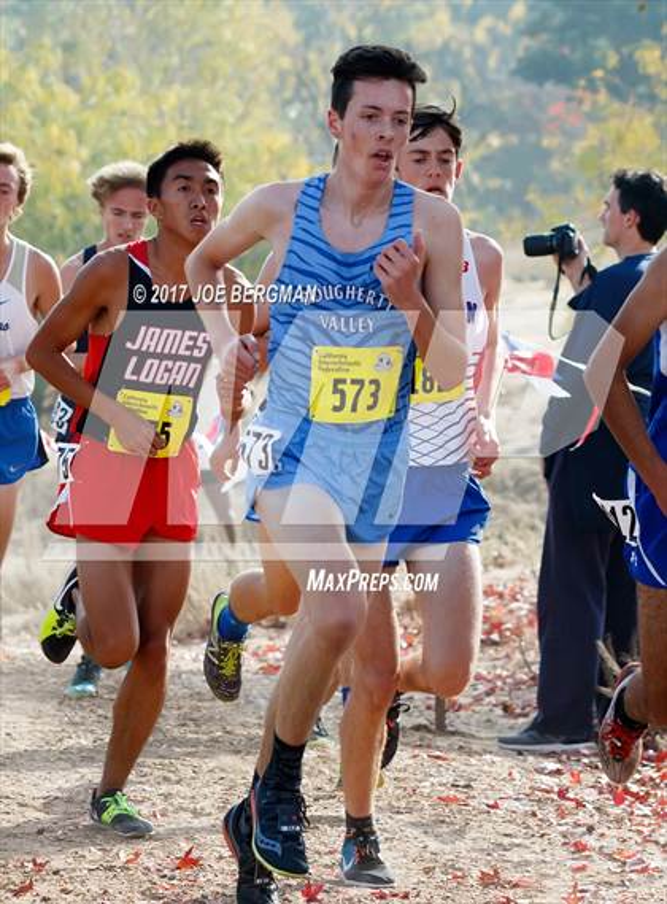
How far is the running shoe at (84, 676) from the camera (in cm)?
1692.2
